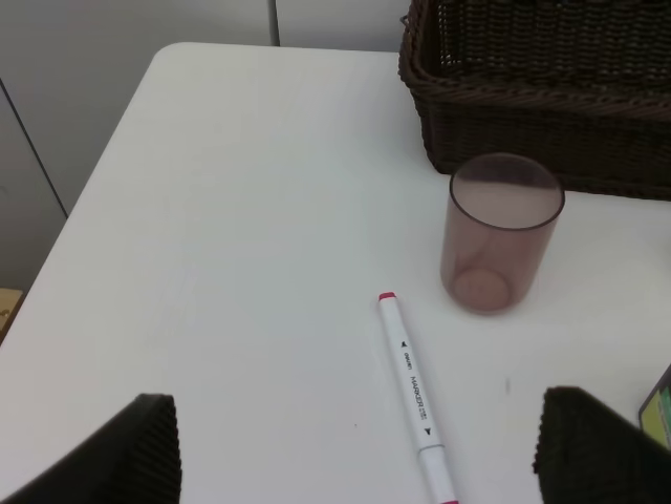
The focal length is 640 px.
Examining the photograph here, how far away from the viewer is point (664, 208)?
461mm

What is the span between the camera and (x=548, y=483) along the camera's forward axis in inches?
4.07

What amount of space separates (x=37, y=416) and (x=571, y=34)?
50.3 cm

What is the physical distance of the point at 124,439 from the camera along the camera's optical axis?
0.091m

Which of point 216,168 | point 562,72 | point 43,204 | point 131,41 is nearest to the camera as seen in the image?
point 216,168

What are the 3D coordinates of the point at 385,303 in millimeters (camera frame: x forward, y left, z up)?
(401, -32, -35)

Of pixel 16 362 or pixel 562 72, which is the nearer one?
pixel 16 362

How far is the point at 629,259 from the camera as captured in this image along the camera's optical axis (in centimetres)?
43.2

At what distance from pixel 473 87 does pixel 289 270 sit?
171mm

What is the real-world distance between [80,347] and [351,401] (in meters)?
0.172

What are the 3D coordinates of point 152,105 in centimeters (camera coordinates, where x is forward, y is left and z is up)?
(55.7, 15.8, 12.4)

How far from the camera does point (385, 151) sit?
510 millimetres

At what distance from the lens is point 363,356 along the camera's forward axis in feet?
1.275

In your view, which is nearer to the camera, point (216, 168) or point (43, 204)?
point (216, 168)

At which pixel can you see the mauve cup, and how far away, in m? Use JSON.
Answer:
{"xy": [501, 234], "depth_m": 0.343}

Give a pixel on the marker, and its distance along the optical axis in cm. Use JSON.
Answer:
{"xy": [416, 394], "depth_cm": 35.9}

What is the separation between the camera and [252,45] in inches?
24.25

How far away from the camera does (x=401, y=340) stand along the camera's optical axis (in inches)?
15.01

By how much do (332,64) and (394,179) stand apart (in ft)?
0.530
